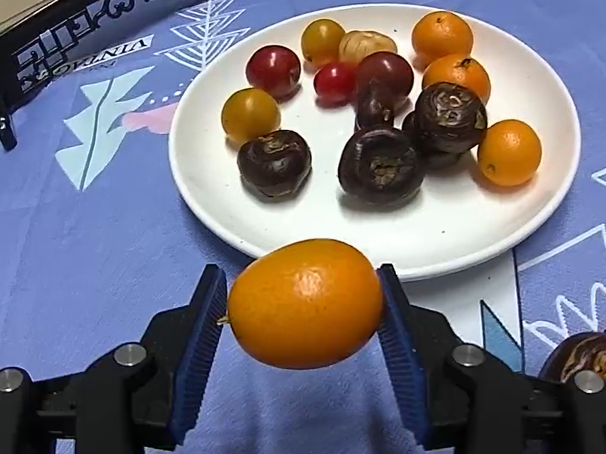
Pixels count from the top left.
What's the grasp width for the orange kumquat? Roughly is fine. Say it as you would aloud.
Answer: Four centimetres
